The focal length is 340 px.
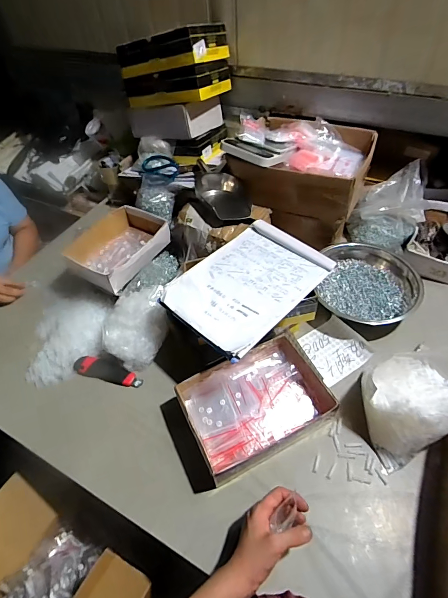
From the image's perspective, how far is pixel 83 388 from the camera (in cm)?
72.0

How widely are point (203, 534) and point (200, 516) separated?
0.025 metres

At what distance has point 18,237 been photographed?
1.192 metres

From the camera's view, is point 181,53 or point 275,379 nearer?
point 275,379

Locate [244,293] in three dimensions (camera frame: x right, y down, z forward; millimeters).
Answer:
(40, -10, 663)

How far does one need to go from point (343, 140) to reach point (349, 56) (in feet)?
0.607

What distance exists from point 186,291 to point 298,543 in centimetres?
43.6

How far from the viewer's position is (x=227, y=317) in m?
0.634

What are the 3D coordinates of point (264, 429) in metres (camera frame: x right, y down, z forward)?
(0.070, 0.229, 0.611)

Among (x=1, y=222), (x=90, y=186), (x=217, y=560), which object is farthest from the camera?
(x=90, y=186)

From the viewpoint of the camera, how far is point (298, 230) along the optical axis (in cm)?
90.4

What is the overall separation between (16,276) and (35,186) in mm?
446

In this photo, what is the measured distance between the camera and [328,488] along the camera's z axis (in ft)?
1.919

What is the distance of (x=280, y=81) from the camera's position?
920 millimetres

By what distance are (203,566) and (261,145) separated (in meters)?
0.838

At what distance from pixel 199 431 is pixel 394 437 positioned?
1.099 ft

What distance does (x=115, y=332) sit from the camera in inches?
29.33

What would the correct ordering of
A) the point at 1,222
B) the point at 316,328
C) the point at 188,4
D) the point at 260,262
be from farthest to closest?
the point at 1,222
the point at 188,4
the point at 316,328
the point at 260,262

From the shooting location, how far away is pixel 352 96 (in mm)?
868

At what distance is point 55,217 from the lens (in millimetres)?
1243

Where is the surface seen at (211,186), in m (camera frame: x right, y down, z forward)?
(-0.032, -0.293, 0.882)

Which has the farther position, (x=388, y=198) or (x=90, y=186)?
(x=90, y=186)

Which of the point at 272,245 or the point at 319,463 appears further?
the point at 272,245
